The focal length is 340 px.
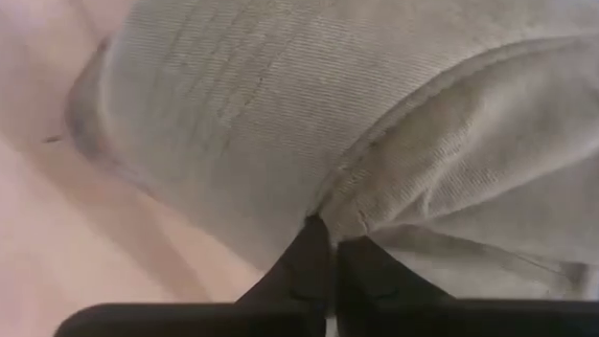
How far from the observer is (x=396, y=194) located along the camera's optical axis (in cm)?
9.5

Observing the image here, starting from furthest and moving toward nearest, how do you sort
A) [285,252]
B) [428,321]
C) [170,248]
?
[170,248] → [285,252] → [428,321]

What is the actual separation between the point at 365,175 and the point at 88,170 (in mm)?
114

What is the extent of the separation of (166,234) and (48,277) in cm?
5.0

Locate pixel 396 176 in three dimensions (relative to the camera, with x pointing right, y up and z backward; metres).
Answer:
(0.027, -0.002, -0.095)

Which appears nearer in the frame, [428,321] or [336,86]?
[428,321]

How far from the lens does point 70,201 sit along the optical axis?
0.454ft

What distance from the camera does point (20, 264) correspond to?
5.36 inches

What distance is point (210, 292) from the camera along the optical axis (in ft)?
0.57

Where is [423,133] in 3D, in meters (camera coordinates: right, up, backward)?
(0.034, 0.010, -0.094)

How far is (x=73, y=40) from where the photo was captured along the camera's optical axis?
0.13m

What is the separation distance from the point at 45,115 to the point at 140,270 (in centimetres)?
7.7

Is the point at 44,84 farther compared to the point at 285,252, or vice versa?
the point at 44,84

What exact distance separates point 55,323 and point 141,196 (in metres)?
0.07

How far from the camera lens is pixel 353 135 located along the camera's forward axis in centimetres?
9.4

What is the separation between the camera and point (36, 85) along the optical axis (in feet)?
0.41

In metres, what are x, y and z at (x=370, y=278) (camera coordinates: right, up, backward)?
(0.014, -0.022, -0.067)

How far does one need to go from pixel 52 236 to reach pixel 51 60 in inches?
2.78

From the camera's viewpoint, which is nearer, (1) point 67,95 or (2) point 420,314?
(2) point 420,314

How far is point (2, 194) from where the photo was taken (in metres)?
0.13

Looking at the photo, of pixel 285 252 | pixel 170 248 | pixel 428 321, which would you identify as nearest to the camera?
pixel 428 321

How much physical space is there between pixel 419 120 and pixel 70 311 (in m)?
0.17

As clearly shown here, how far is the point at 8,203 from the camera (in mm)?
130
